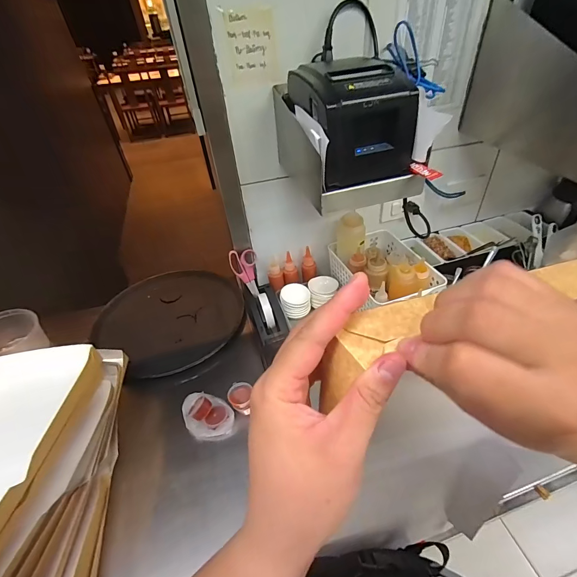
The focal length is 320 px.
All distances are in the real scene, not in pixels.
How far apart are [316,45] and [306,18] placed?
1.61 inches

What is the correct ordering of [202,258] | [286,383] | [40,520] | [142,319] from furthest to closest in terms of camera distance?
1. [202,258]
2. [142,319]
3. [40,520]
4. [286,383]

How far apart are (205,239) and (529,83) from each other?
6.278 feet

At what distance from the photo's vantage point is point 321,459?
15.0cm

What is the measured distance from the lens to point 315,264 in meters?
0.861

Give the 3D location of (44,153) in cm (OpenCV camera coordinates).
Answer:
(-108.3, -59.4, 151.6)

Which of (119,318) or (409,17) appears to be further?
(119,318)

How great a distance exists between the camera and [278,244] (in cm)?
84.0

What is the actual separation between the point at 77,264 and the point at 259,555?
63.72 inches

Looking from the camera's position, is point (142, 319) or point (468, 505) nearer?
point (468, 505)

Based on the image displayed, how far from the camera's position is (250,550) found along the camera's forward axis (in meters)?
0.160

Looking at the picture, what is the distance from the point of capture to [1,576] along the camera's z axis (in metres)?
0.372

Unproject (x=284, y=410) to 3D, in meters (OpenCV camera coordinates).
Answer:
(-0.002, 0.065, 0.167)

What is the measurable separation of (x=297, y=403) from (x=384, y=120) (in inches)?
17.20

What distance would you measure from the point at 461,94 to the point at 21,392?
3.647ft

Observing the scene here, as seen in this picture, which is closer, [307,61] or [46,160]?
[307,61]

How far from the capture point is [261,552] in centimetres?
15.6

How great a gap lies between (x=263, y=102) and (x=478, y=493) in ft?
2.485

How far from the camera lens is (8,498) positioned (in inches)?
15.65

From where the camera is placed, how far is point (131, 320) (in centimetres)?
85.6

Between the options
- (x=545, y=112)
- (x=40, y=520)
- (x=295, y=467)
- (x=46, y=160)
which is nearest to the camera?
(x=295, y=467)

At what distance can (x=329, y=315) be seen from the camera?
0.170 metres

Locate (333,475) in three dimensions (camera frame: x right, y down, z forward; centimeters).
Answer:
(2.2, 8.9, 14.8)
